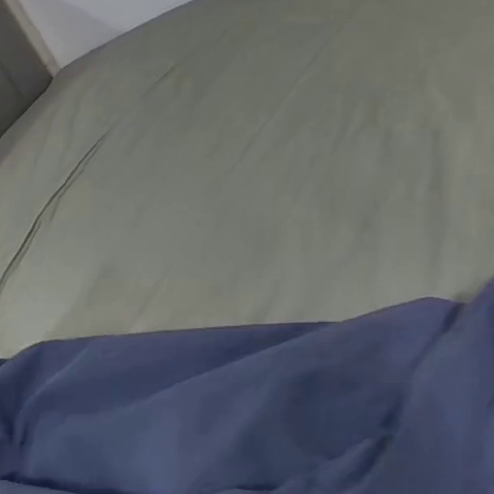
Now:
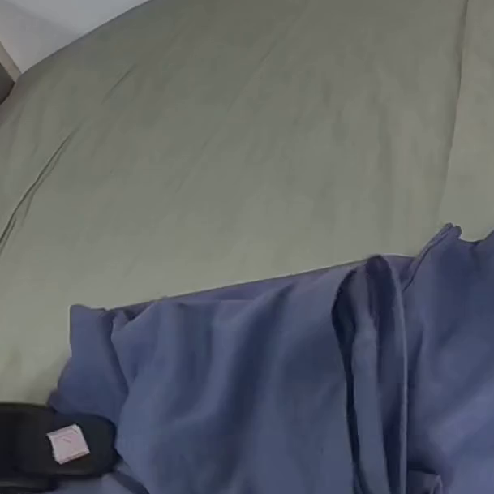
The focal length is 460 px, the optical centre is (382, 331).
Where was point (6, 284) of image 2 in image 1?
[28, 288]
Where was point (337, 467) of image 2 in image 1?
out of view
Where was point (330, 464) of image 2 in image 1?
out of view
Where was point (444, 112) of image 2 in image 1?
out of view
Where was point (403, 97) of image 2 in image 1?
[458, 117]
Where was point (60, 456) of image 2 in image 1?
moved
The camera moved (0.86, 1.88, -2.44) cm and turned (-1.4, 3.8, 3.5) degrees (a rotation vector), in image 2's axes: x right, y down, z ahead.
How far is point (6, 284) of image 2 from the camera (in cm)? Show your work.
Match in image 1: (28, 288)
Lens distortion: too large to triangulate
Depth by eye ~ 35.5 cm
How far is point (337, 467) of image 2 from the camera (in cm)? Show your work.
Match in image 1: out of view, so can't triangulate
Depth by eye ~ 17.4 cm
